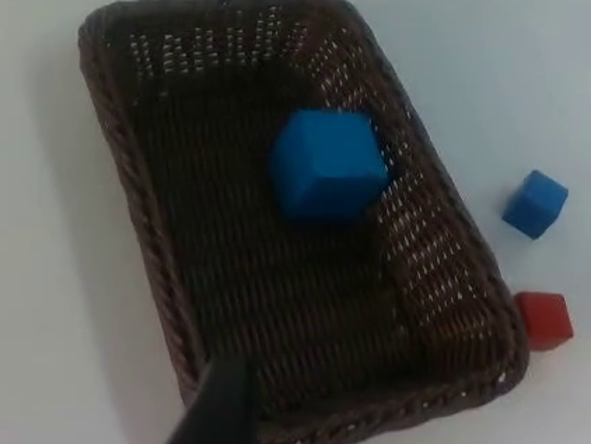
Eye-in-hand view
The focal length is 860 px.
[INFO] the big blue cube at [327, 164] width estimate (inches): 2.9
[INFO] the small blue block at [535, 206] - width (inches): 1.2
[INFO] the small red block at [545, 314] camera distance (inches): 20.8
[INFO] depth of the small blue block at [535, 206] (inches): 22.6
